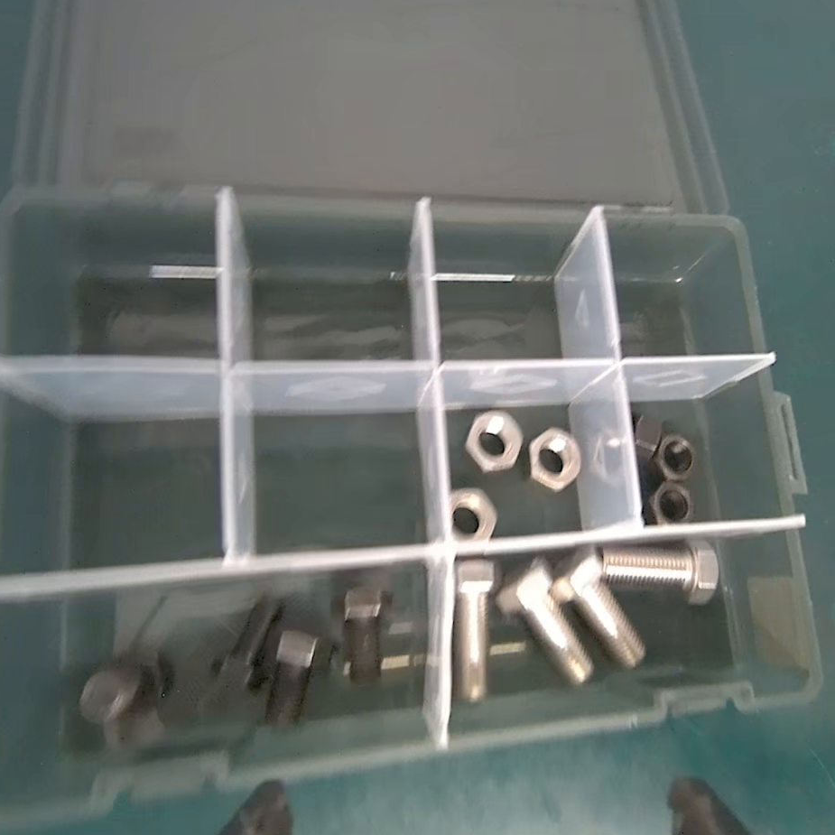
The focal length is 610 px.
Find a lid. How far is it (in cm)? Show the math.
Pixel: (374, 78)
Opposite edges: (29, 62), (691, 82)
Apparent size = √((691 − 29)² + (82 − 62)²) = 662 px
Real size ≈ 33.2 cm
Distance from the camera = focal length × real size / apparent size = 610 × 33.2 / 662 = 30.6 cm
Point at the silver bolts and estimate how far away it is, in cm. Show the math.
Pixel: (544, 615)
Opposite edges: (517, 579), (592, 664)
Apparent size = √((592 − 517)² + (664 − 579)²) = 113 px
Real size ≈ 4.8 cm
Distance from the camera = focal length × real size / apparent size = 610 × 4.8 / 113 = 25.9 cm
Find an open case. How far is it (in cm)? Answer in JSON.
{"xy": [202, 777], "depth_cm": 19.5}
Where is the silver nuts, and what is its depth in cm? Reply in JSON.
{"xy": [494, 444], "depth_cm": 27.9}
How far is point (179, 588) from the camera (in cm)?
24.3
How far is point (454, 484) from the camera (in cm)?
27.2
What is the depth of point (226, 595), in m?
0.246
